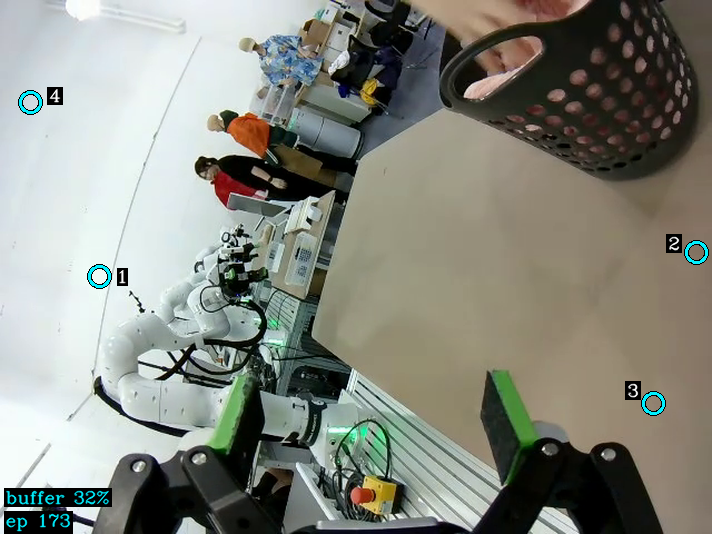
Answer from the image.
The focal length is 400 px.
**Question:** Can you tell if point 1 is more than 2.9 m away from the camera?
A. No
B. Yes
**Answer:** B.

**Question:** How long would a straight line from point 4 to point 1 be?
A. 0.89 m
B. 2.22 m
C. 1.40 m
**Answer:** B.

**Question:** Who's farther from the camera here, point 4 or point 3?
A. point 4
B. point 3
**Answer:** A.

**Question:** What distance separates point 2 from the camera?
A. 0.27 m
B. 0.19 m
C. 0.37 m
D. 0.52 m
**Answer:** A.

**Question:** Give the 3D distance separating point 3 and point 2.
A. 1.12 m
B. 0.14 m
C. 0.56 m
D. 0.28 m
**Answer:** B.

